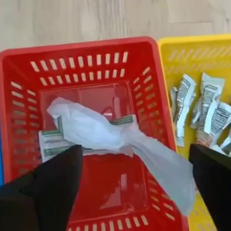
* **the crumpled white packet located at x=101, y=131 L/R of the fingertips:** left
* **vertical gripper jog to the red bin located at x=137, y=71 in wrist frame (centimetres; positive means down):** -3.0
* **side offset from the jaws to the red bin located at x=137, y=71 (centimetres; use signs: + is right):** 0.9
